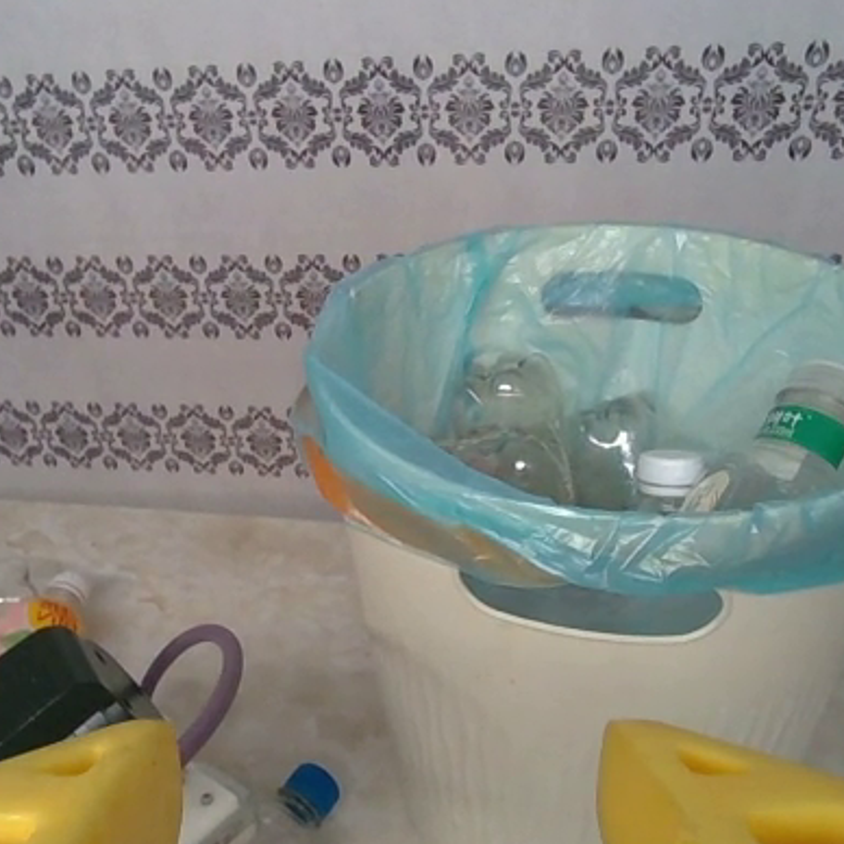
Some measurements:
The lateral move that lines the hand up with the white cap at (823, 375) is 7.8 inches right.
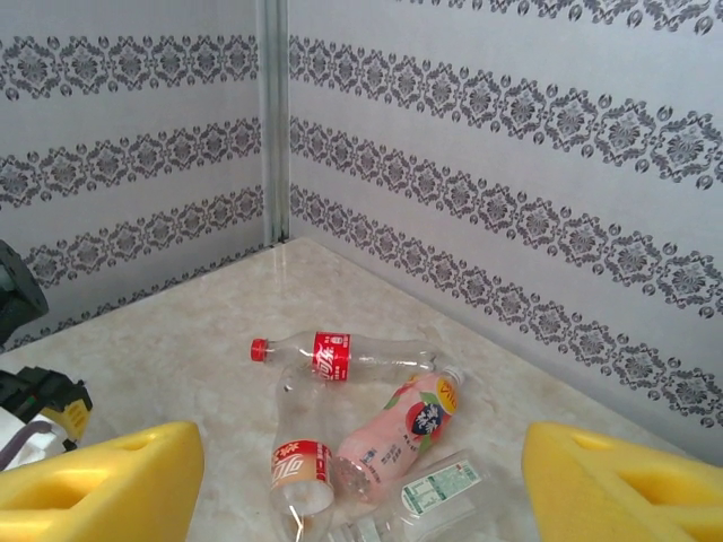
The lateral move that lines the hand up with the bottle at (377, 454) is 0.6 inches right.
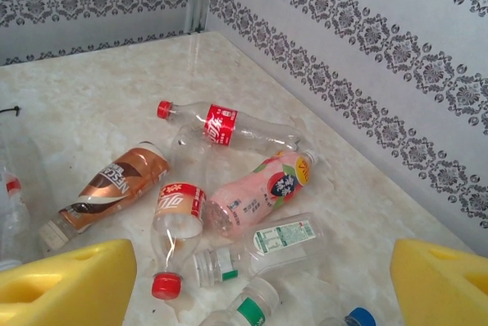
The lateral move that lines the hand up with the bottle at (280, 248) is 0.8 inches right.
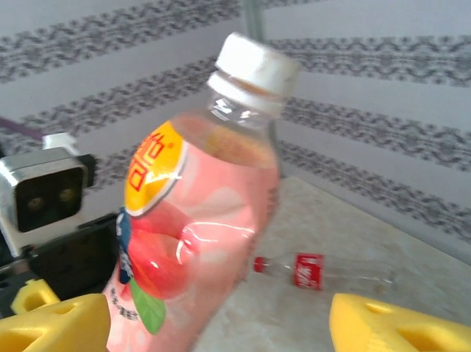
The lateral move that lines the hand up with the pink bottle at (201, 183) is 0.3 inches left.
